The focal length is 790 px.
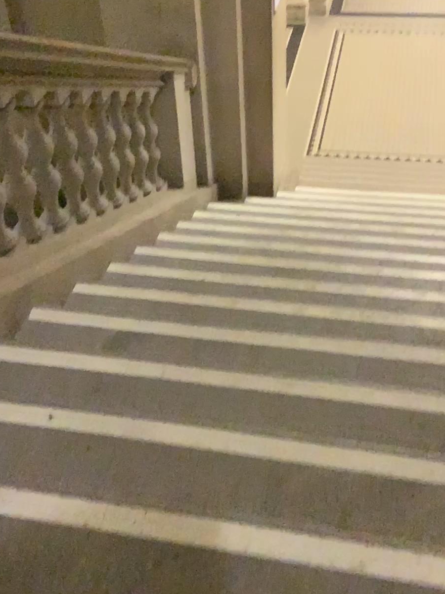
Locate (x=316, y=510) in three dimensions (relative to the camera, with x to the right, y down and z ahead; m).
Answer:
(0.16, 0.37, 1.37)

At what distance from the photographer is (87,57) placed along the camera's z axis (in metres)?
2.83

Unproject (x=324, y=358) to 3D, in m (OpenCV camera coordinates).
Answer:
(0.29, 0.18, 2.25)

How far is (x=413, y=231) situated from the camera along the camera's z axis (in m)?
4.06

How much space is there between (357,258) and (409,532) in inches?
84.8

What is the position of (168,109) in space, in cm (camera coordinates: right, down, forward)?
(-28, -98, 412)

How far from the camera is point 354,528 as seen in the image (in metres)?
1.31

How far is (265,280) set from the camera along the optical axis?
120 inches

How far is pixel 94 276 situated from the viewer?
116 inches

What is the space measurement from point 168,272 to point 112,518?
1.84m

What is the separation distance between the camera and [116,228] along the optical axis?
3.32 m

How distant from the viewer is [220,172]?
16.0 ft

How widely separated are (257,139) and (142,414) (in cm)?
332

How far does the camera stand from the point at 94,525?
4.44ft

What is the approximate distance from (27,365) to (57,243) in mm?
903

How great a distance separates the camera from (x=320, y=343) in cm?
238
